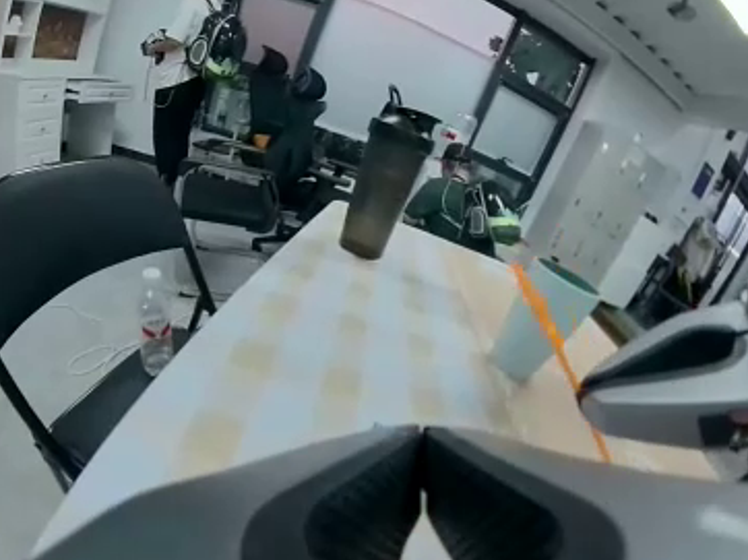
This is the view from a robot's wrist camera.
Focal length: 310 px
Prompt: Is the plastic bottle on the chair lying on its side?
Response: No, it's standing upright.

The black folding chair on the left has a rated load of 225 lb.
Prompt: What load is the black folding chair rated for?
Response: The black folding chair is rated for 225 lb.

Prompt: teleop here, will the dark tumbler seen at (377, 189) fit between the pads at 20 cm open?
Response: yes

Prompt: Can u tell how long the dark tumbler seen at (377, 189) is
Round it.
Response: about 21 cm

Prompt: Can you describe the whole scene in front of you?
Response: A gripper's dark-tipped fingers reach in at the bottom of the view, over a pale table holding a dark shaker-style cup and a light blue-green cup, with an orange strip near the right side. A black folding chair on the left has a clear plastic bottle on its seat. Farther back are office chairs, large windows, white cabinets and two people wearing backpack-like gear.

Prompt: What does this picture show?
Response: It shows a white table with cups on it in a busy room, seen from just behind a gripper, with chairs and people in the background.

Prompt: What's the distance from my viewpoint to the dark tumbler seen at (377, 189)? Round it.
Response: about 40 cm

